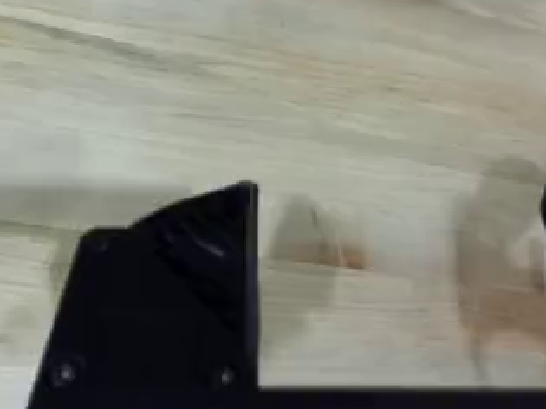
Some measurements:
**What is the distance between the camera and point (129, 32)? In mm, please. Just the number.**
445

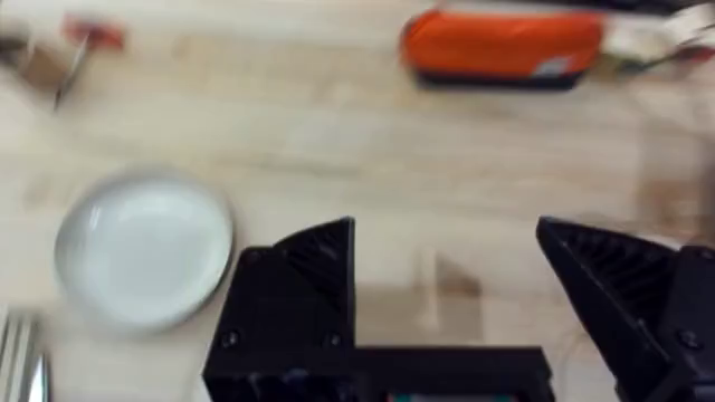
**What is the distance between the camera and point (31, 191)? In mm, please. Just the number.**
443

